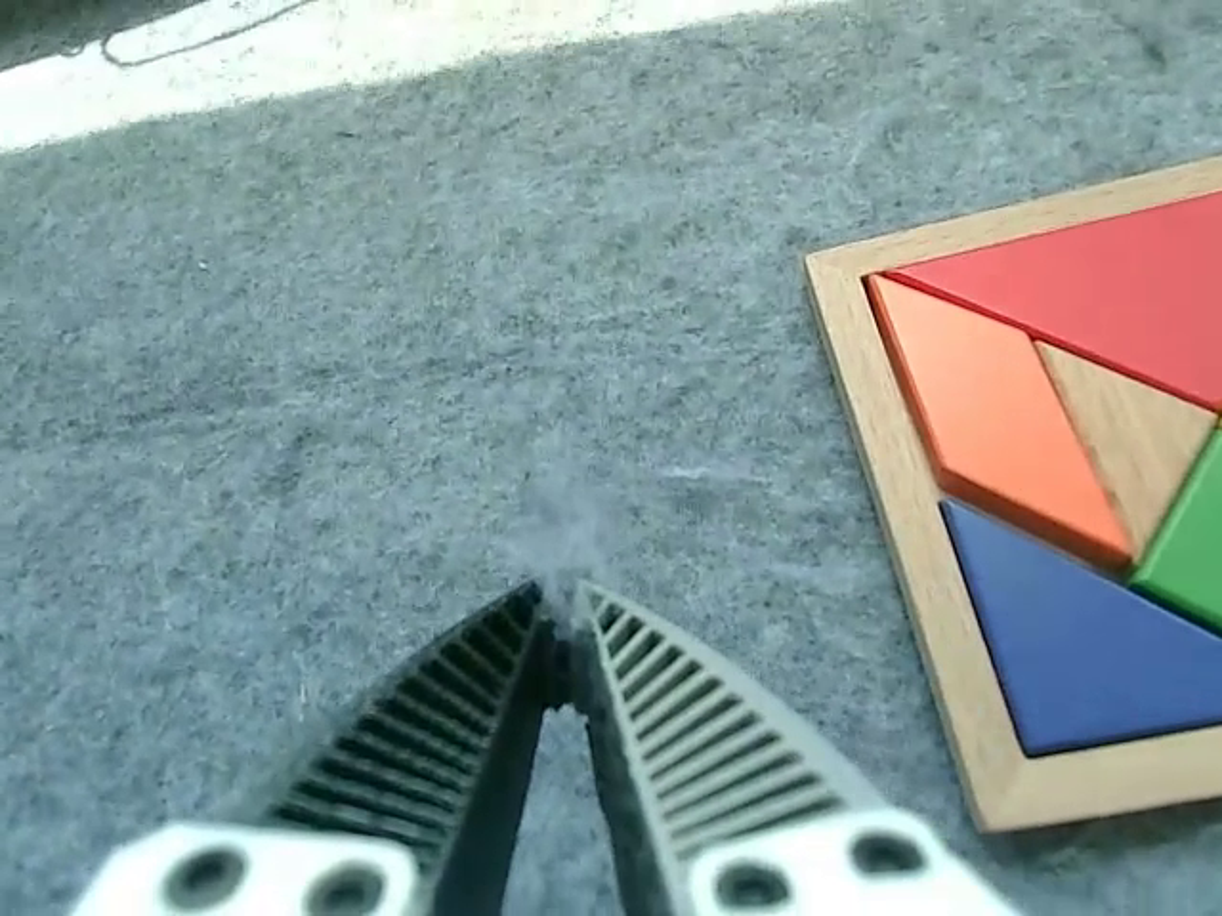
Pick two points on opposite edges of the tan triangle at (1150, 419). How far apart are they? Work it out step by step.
Real size ~ 2.0 cm
Edges: (1087, 449), (1187, 402)
Size in the image = sqrt((1187 - 1087)**2 + (449 - 402)**2) = 110 px
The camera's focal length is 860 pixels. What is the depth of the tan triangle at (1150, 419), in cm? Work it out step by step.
Distance = focal length * real size / size in the image = 860 * 2.0 / 110 = 15.6 cm
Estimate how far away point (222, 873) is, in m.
0.074
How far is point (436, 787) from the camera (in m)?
0.088
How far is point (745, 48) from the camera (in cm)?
23.4
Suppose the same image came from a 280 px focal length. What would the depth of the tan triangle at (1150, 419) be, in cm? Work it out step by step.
Distance = focal length * real size / size in the image = 280 * 2.0 / 110 = 5.1 cm
